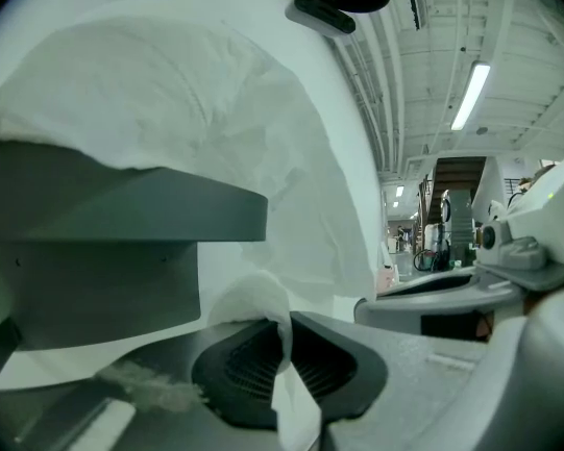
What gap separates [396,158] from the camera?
96.33 inches

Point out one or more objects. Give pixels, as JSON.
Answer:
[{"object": "full toilet paper roll", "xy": [150, 98]}]

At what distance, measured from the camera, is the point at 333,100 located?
560 mm

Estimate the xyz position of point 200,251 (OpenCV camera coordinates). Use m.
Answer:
(-0.076, 0.024, 0.136)

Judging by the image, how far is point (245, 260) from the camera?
0.586 ft

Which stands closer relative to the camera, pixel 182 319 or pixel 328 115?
pixel 182 319

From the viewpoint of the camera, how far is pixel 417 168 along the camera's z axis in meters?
2.683

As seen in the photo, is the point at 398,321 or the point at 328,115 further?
the point at 328,115

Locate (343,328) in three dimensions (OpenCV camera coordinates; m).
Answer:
(0.033, 0.055, 0.071)

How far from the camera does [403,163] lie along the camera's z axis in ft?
8.517

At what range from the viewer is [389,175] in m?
3.132

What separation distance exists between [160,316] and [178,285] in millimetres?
30

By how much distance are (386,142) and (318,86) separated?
2.328m

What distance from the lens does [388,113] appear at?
54.51 inches

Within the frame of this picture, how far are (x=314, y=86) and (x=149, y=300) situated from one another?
0.608m

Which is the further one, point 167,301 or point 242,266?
point 242,266

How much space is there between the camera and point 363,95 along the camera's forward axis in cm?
119.9

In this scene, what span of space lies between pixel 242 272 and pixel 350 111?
4.171 ft
